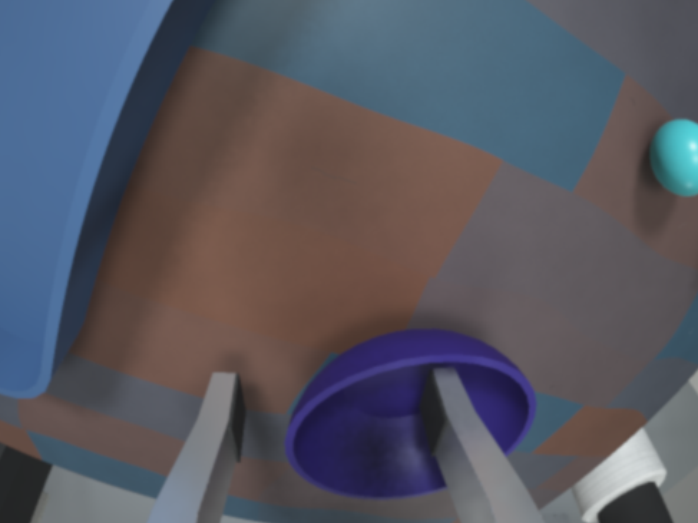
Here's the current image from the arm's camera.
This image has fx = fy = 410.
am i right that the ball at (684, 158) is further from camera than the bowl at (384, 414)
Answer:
no
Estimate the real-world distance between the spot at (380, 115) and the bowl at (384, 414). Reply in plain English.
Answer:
The bowl at (384, 414) lies at a distance from the spot at (380, 115) of about 0.130 m.
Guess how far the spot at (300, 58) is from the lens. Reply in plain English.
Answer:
From the viewpoint of this photo, the spot at (300, 58) is 0.102 m away.
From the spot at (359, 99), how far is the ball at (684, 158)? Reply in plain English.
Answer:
The straight-line distance between the spot at (359, 99) and the ball at (684, 158) is 0.108 m.
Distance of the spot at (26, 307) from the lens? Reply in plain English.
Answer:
The spot at (26, 307) sits 0.133 m from the camera.
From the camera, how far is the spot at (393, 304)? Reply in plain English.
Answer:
Measured from the camera, the spot at (393, 304) is 0.149 m away.
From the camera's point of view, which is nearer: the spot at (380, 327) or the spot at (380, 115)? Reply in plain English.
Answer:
Measured from the camera, the closer of the spot at (380, 327) and the spot at (380, 115) is the spot at (380, 115).
